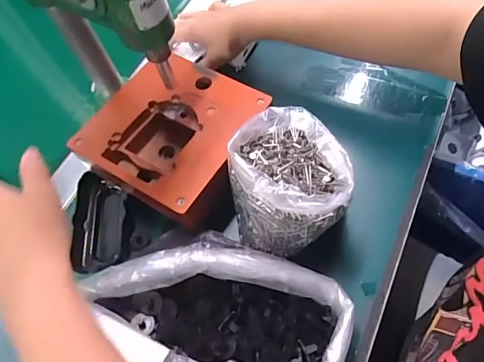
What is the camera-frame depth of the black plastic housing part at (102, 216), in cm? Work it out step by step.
Edges: (93, 171), (88, 273)
Real size across the view ≈ 10.8 cm
Size in pixels = √((93 − 88)² + (273 − 171)²) = 102 px
Focal length ≈ 410 px
Depth = focal length × real size ÷ size in pixels = 410 × 10.8 ÷ 102 = 43.4 cm
